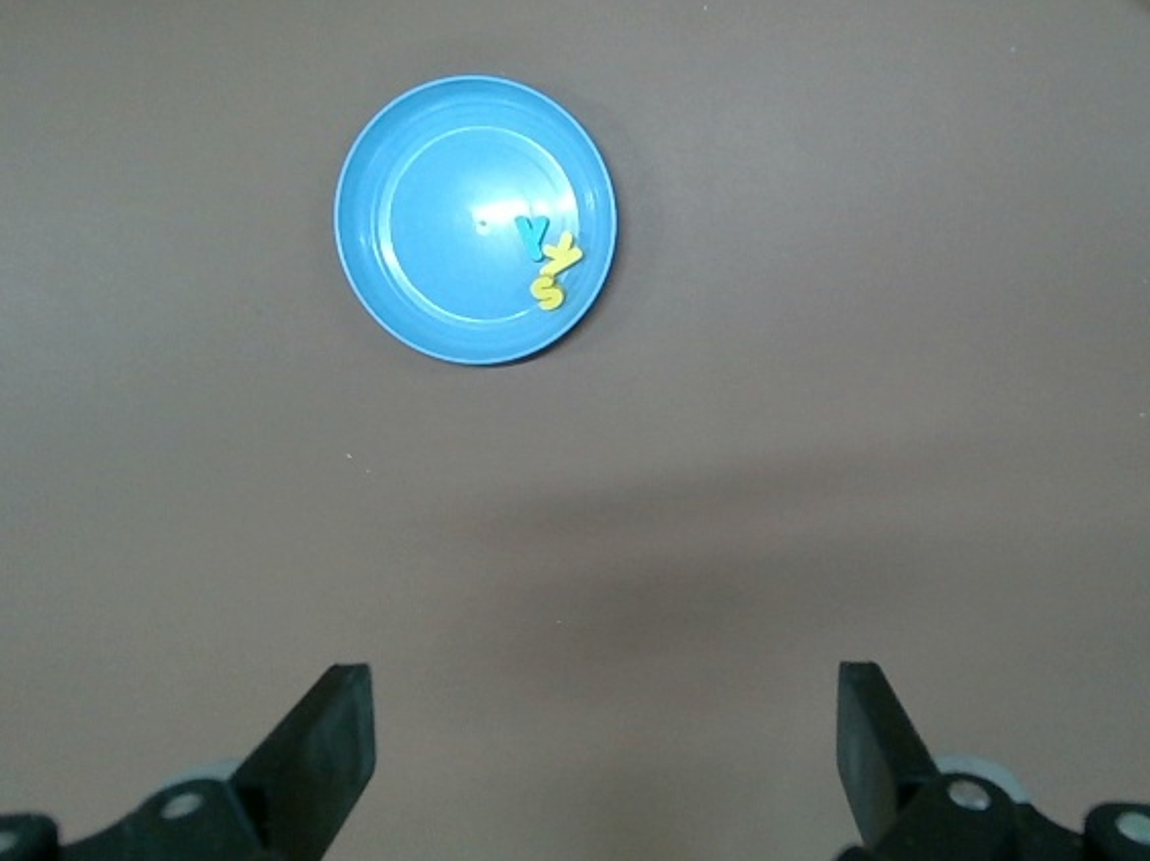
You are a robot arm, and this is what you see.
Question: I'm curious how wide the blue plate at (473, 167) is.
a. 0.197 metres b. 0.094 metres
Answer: a

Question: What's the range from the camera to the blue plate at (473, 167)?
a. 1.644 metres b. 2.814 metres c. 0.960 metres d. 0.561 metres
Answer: d

